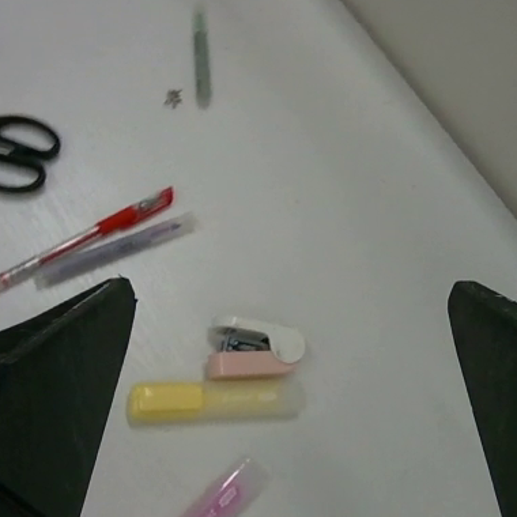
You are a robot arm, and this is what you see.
From the wrist camera, does the pink highlighter near (212,514) show up left or right of the gripper? Answer in a sentence. -> In this image, the pink highlighter near (212,514) sits on the gripper's left.
Is the red pen near (154,204) leftward or rightward of the gripper? Answer in a sentence. -> Relative to the gripper, the red pen near (154,204) is on the left.
how far is the red pen near (154,204) in front of gripper along the direction its pointing
Report lengths in centimeters. Roughly is fine. Answer in a sentence. -> The gripper's remaining advance to be level with the red pen near (154,204) is 19 cm.
